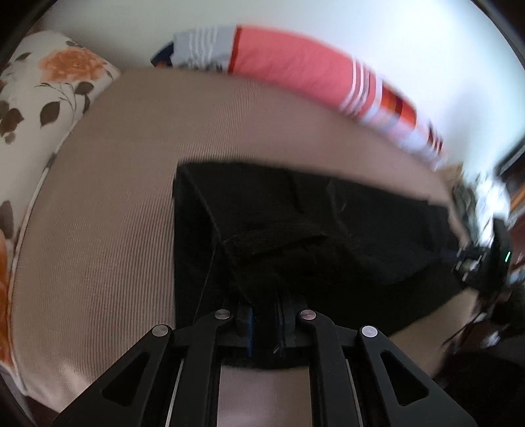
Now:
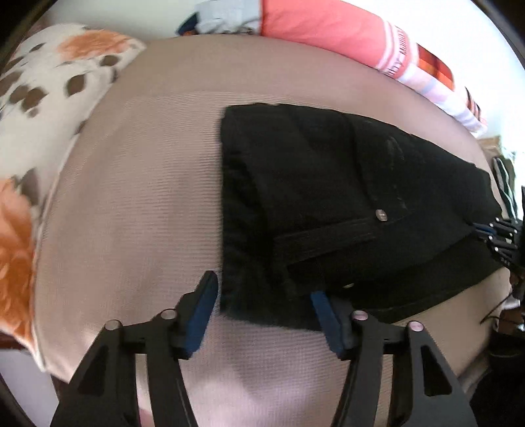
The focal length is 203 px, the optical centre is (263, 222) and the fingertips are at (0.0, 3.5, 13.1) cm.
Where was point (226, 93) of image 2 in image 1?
[186, 141]
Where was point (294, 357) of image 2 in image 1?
[245, 389]
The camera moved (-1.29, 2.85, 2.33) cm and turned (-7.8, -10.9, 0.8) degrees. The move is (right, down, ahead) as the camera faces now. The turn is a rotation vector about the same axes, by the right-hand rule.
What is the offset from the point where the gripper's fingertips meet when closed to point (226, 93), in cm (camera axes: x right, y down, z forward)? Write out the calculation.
Same point in image 1: (186, 141)
Lens distortion: too large to triangulate
Depth: about 23.6 cm
Right of the camera: about -5.2 cm
Down from the camera: about -17.9 cm
Offset = (right, down, depth) - fingertips = (-5.2, -17.9, 23.6) - (0.0, 3.5, 13.1) = (-5.2, -21.4, 10.5) cm
Between the fingers? no
